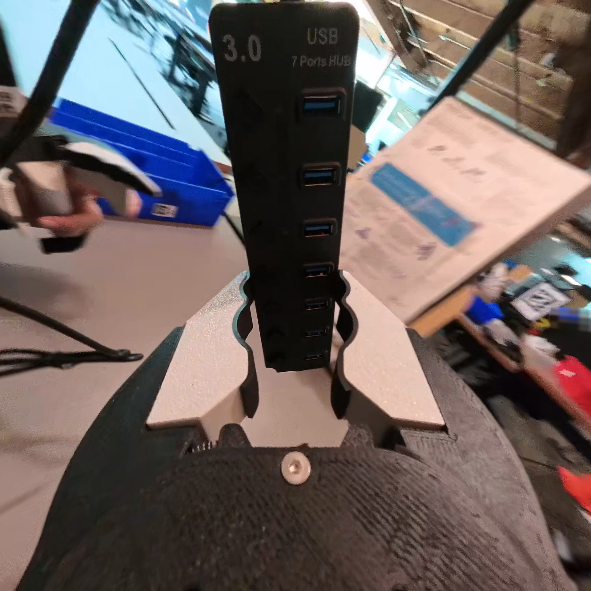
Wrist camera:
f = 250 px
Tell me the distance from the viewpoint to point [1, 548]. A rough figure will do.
~19 centimeters

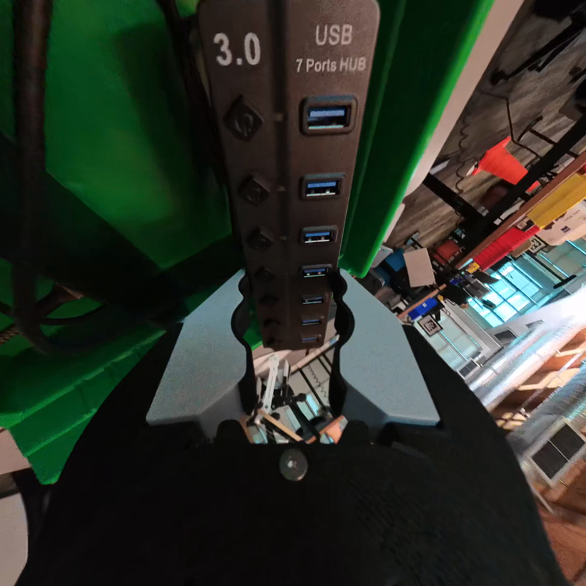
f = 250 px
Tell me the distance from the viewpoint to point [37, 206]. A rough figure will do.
~9 centimeters

